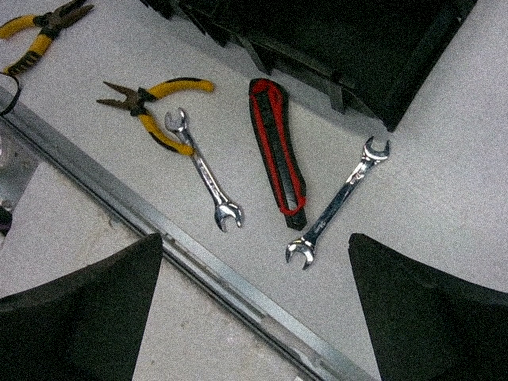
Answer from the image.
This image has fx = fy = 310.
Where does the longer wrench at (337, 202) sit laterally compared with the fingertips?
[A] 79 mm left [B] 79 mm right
[B] 79 mm right
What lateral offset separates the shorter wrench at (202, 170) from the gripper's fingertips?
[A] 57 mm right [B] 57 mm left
[B] 57 mm left
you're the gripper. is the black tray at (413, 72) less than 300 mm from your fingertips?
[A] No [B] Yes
[B] Yes
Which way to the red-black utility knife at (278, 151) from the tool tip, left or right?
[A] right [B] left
[A] right
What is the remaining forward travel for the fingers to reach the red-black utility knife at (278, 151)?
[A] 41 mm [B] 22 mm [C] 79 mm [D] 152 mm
[D] 152 mm
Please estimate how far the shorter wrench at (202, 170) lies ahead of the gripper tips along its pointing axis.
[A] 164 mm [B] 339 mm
[A] 164 mm
